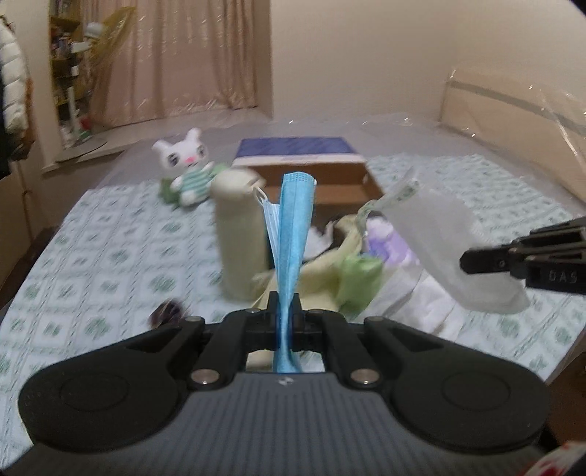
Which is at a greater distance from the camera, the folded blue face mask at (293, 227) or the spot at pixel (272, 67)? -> the spot at pixel (272, 67)
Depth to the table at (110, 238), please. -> 20.0 in
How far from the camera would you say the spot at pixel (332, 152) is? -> 29.4 in
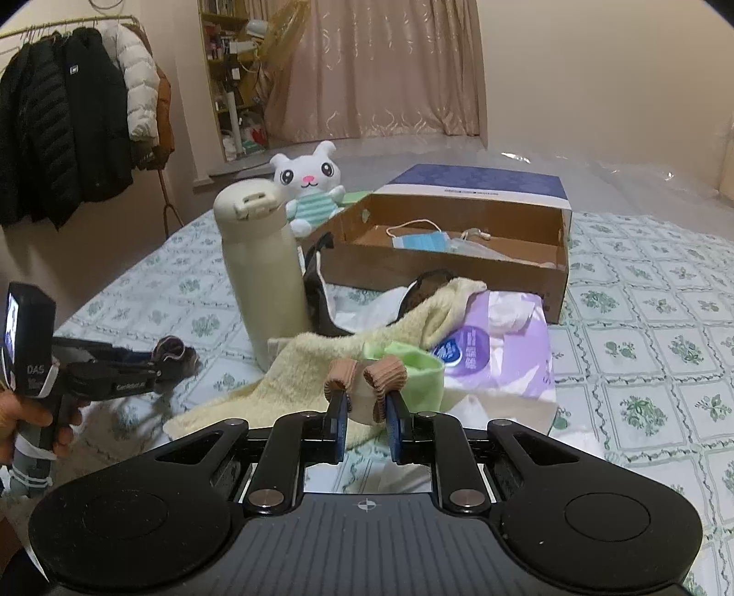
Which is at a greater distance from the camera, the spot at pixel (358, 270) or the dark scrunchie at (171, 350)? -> the spot at pixel (358, 270)
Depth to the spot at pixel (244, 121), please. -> 72.4 in
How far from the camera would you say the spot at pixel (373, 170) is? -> 39.3 in
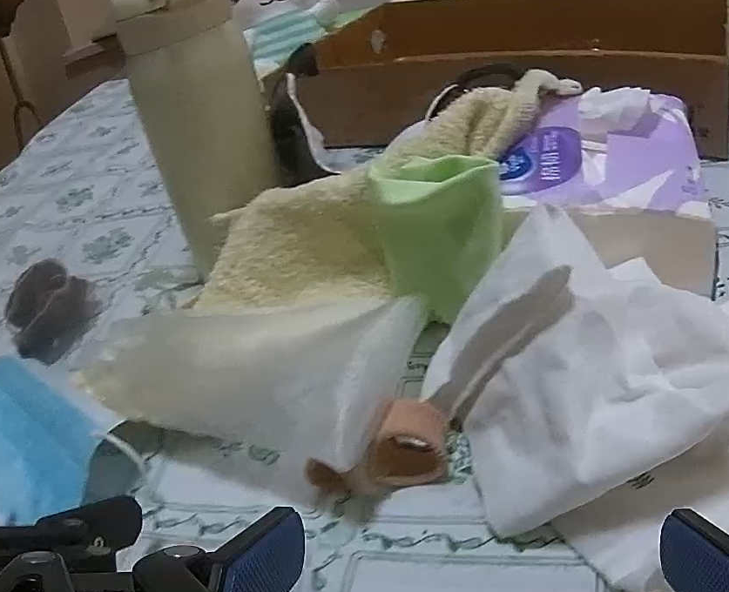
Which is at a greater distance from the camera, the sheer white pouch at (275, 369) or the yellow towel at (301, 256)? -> the yellow towel
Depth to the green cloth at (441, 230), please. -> 9.4 in
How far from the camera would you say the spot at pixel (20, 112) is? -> 61.9 in
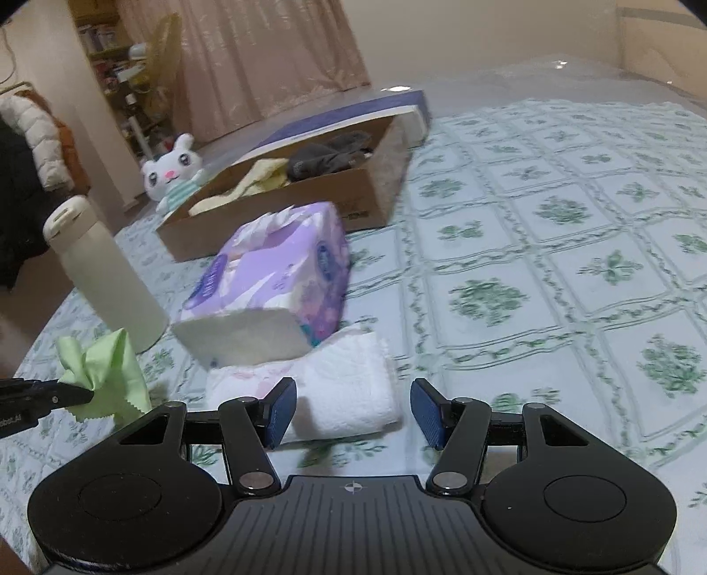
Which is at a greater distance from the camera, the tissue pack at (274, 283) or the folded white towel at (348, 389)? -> the tissue pack
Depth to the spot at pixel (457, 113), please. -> 22.0 in
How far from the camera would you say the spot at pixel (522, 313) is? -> 7.5 in
